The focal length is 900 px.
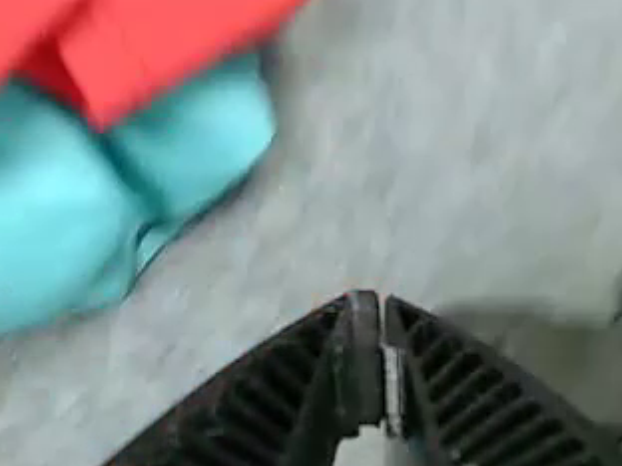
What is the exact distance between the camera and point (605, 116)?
0.377 meters

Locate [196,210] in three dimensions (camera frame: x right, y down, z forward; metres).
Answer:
(-0.040, -0.008, 0.322)

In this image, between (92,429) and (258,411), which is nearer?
(258,411)

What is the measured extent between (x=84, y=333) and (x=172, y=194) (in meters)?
0.056

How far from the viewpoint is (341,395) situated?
122 millimetres

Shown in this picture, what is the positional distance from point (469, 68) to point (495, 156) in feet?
0.123

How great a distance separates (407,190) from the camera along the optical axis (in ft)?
1.155

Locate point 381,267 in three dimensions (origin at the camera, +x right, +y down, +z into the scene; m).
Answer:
(0.027, 0.013, 0.347)

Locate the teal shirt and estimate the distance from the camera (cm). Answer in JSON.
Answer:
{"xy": [18, 200], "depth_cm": 27.8}

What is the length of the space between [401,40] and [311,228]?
84 millimetres

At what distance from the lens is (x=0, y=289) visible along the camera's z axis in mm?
281

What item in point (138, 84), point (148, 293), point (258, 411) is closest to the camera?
point (258, 411)

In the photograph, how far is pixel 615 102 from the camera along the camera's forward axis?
37.9cm

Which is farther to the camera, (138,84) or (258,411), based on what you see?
(138,84)

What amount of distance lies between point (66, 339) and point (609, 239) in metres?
0.216

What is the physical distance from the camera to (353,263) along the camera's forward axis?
344mm

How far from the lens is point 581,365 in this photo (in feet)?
1.189

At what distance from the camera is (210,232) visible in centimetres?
33.3
